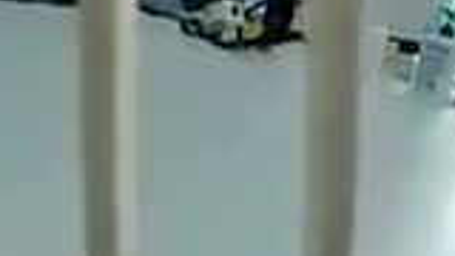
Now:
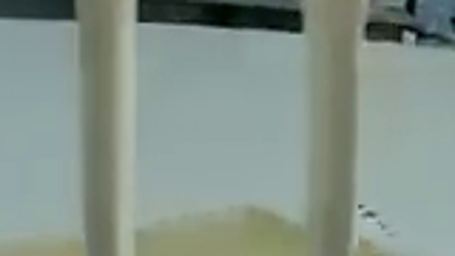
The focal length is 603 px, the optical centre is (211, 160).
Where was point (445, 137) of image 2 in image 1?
[52, 64]
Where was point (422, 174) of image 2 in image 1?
out of view
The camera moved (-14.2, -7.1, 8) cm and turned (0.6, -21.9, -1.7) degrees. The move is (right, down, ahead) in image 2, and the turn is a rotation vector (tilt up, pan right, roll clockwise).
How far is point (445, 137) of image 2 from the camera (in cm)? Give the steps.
In image 1: (52, 64)
Lens distortion: too large to triangulate
Depth ≈ 52.9 cm
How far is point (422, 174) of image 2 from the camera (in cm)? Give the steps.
In image 1: out of view, so can't triangulate
Depth ≈ 42.0 cm
